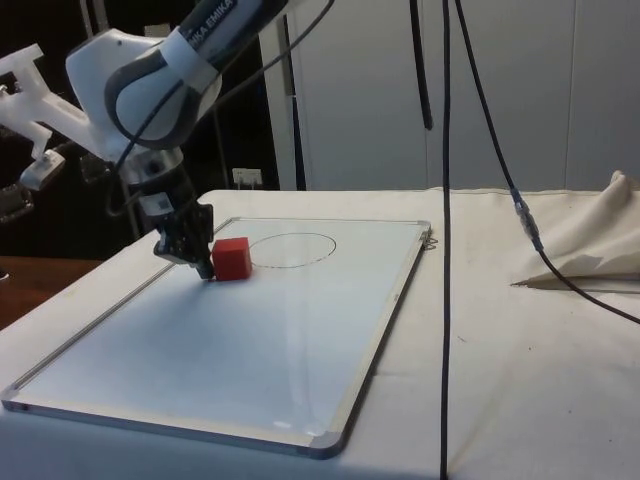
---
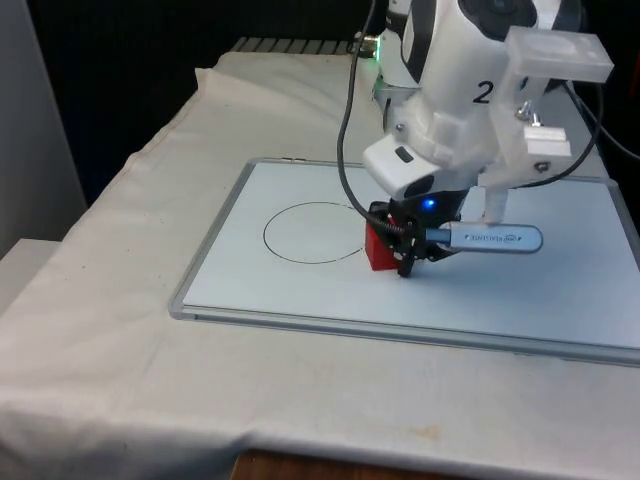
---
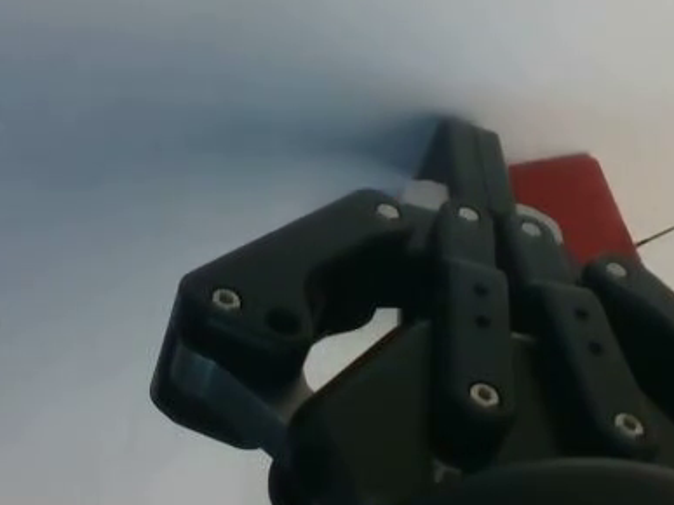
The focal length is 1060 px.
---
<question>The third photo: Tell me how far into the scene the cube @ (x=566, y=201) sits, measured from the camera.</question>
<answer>27 centimeters</answer>
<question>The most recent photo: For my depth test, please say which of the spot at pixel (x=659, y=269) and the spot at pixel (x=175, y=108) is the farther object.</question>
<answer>The spot at pixel (x=659, y=269)</answer>
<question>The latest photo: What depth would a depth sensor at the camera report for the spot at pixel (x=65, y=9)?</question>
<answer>22 centimeters</answer>
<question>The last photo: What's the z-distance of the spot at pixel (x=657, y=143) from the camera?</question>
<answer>28 centimeters</answer>
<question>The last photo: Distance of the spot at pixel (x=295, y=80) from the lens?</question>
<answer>24 centimeters</answer>
